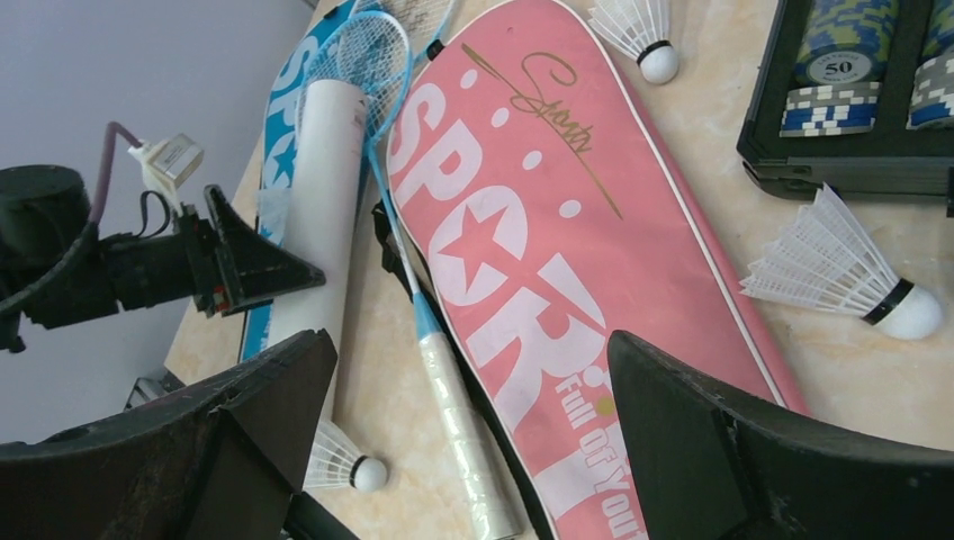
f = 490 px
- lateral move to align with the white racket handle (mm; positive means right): 14
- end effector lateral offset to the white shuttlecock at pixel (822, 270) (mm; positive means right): 172
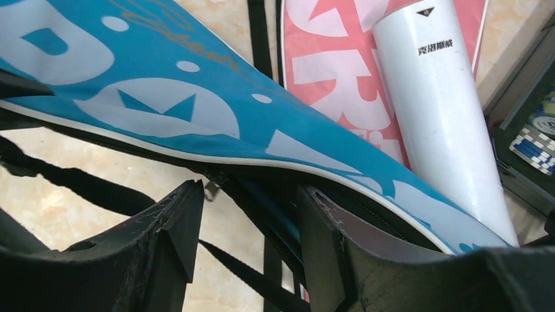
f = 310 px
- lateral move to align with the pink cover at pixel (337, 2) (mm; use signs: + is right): 85
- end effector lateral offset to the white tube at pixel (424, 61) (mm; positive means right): 139
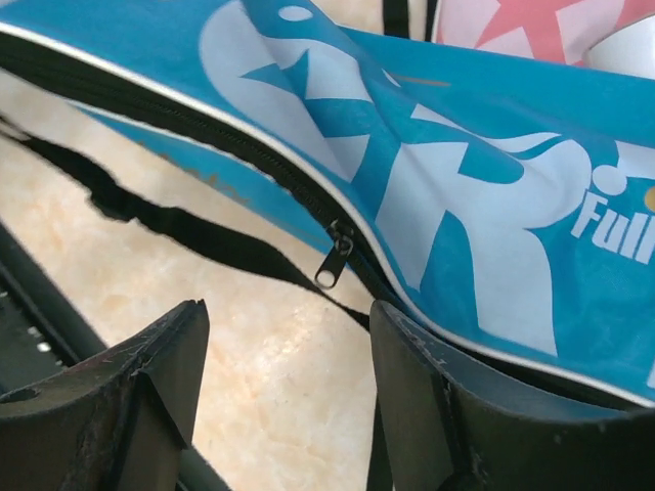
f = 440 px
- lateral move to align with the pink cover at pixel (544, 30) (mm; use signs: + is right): 154
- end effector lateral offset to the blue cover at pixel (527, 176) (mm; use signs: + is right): 102
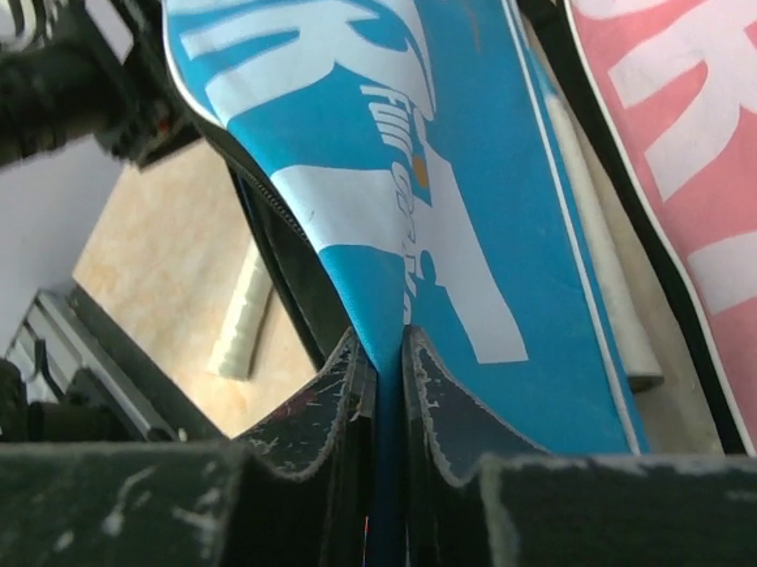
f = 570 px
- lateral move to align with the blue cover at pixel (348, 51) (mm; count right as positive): -14
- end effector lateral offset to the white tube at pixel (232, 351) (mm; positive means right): -120
